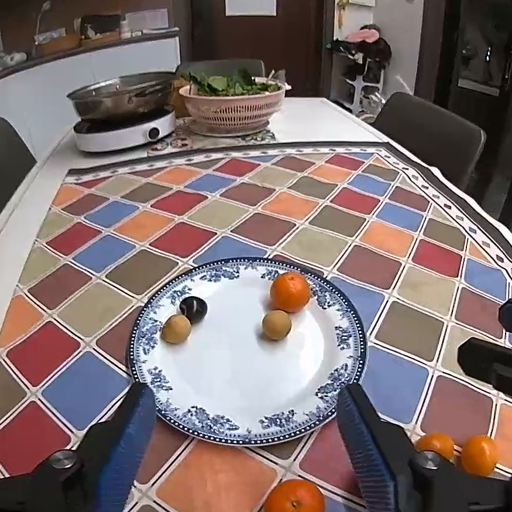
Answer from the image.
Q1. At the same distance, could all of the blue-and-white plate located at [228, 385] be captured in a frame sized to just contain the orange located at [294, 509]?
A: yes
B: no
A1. B

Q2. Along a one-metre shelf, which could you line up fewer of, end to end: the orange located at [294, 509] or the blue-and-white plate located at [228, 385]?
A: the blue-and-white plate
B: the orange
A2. A

